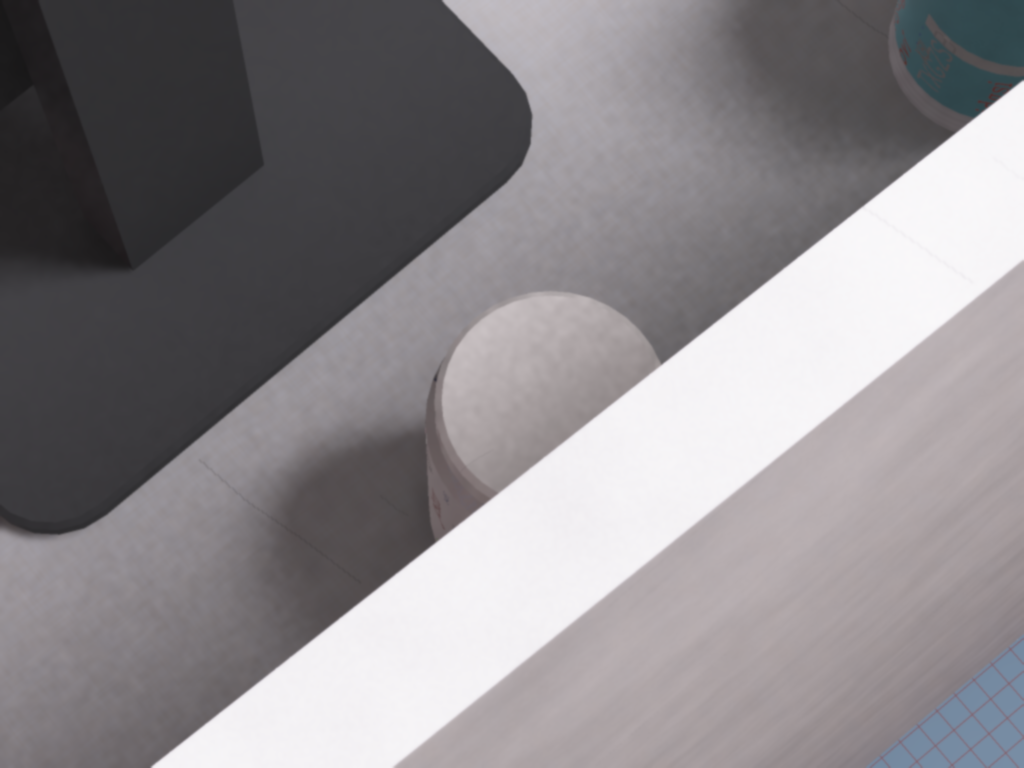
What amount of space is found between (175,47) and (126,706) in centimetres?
21.1

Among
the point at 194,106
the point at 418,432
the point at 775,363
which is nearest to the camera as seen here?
the point at 775,363

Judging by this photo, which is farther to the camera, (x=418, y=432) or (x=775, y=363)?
(x=418, y=432)

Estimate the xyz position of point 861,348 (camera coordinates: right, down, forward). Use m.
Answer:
(0.048, -0.005, 0.377)

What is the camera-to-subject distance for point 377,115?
0.887 meters

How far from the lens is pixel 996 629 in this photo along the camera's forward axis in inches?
55.51

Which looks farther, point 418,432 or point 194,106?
point 418,432

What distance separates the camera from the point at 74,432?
0.854 metres

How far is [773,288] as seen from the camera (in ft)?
1.244

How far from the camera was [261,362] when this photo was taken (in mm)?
862

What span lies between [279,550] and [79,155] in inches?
5.66

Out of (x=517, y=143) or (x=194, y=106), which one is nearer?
(x=194, y=106)

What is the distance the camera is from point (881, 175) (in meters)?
0.895

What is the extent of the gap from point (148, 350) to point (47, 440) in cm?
4.3

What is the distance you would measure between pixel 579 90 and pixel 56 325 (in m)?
0.189

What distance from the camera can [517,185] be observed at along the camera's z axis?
0.891 meters

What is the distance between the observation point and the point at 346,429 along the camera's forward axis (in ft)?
2.841

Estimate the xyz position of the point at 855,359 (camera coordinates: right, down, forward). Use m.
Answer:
(0.048, -0.003, 0.376)

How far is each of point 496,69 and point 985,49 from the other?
0.161 metres

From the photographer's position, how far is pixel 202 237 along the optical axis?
874 mm

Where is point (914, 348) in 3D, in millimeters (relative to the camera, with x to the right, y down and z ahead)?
(56, -5, 378)

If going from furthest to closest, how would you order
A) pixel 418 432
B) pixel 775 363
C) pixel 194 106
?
pixel 418 432 > pixel 194 106 > pixel 775 363

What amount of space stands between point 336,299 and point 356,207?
0.032 meters
